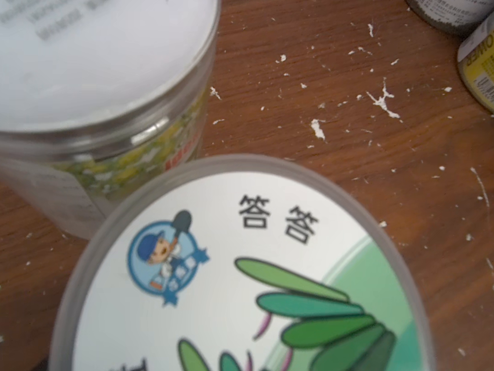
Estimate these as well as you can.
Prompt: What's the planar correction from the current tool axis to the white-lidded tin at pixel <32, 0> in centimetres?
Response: 4.2 cm left and 8.9 cm up should do it.

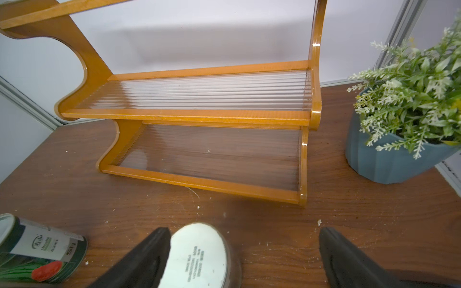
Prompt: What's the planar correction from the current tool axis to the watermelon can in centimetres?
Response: 30.1 cm left and 18.1 cm down should do it.

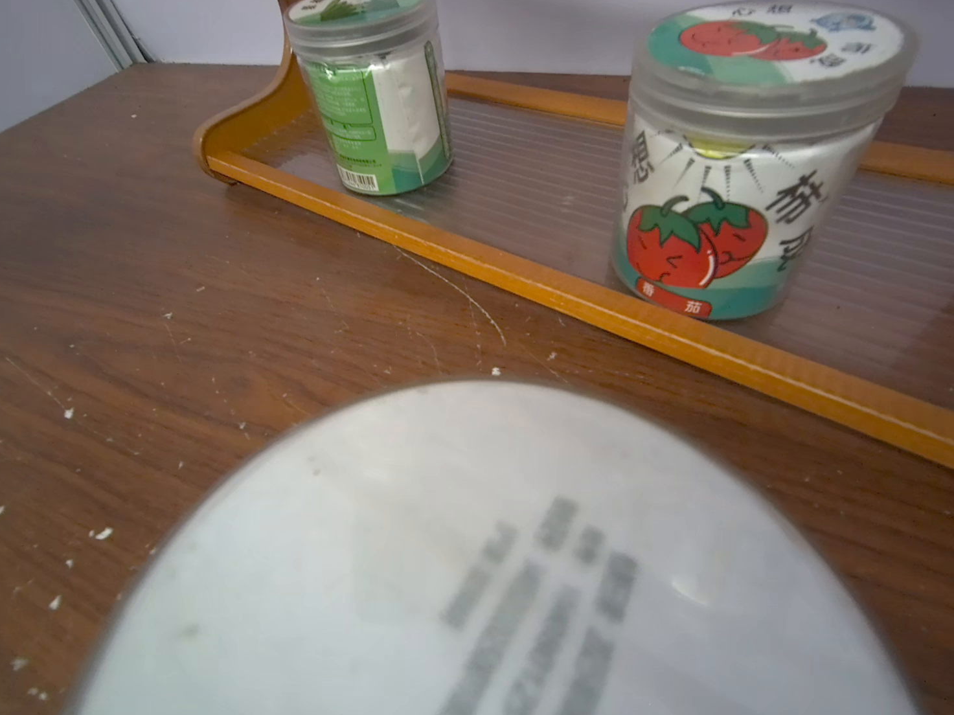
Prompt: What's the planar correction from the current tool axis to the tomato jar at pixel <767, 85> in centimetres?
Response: 9.0 cm right and 9.9 cm up should do it.

